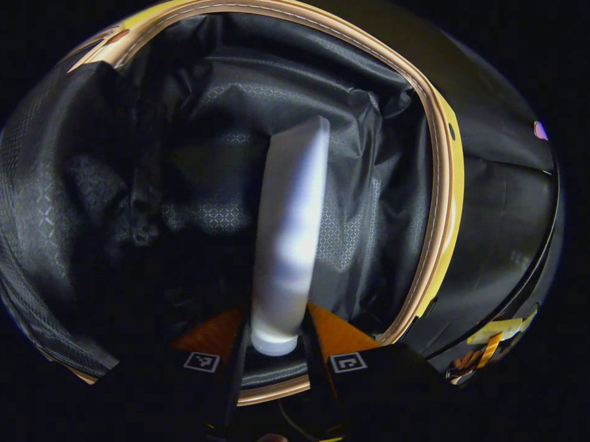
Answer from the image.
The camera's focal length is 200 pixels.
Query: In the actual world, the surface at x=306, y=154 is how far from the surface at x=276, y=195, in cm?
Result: 3.0
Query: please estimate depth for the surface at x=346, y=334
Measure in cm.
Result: 9.1
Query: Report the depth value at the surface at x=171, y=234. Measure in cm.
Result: 10.4
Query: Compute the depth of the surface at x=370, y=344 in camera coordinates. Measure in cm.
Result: 8.1
